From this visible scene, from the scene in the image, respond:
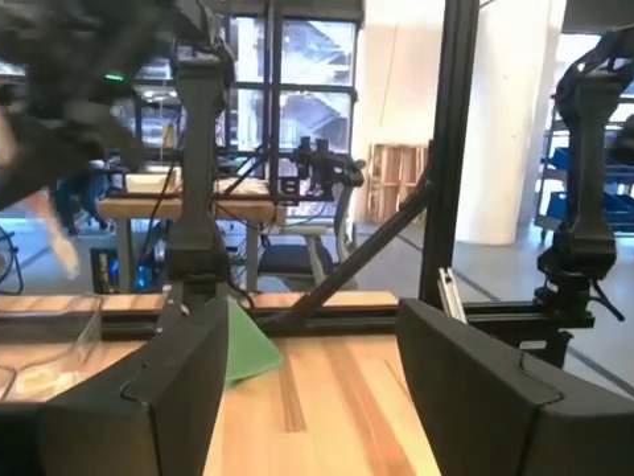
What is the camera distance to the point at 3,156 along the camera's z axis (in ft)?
0.992

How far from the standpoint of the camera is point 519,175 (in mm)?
4143

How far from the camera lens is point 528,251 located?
4.235 meters

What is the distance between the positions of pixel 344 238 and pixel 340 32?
267.6 centimetres

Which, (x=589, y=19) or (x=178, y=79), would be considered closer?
(x=178, y=79)

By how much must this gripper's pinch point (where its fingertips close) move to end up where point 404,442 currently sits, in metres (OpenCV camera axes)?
(0.087, 0.186, 0.326)

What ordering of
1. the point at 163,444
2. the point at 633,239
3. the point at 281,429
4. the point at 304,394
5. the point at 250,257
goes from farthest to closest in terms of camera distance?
the point at 633,239 > the point at 250,257 > the point at 304,394 > the point at 281,429 > the point at 163,444

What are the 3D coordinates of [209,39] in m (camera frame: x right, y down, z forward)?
(-0.140, -0.258, 0.544)

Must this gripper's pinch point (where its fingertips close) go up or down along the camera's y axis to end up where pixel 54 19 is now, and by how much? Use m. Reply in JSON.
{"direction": "up", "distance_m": 0.173}

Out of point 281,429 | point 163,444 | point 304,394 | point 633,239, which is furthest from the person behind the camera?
point 633,239

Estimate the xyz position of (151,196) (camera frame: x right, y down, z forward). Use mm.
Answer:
(-732, -183, 1831)

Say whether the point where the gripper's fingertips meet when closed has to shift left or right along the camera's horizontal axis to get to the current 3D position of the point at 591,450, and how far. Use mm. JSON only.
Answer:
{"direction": "right", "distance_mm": 31}

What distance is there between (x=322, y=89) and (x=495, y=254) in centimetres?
227.1

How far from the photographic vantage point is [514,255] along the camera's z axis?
4078 mm

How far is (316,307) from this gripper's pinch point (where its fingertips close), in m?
0.550

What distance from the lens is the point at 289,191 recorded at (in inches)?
91.87

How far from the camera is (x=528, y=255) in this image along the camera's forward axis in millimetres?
4090

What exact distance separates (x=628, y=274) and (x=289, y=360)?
443.0 centimetres

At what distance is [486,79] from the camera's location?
3961 millimetres

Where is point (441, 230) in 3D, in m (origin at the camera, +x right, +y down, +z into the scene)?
(0.183, -0.011, 0.650)

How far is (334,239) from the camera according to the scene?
2510mm

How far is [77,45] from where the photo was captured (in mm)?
302

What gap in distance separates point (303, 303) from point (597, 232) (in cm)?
46.9

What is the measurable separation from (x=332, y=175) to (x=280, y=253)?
2.388ft

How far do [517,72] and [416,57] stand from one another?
89.4cm

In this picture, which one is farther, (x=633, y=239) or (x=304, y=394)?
(x=633, y=239)

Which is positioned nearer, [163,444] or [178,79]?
[163,444]
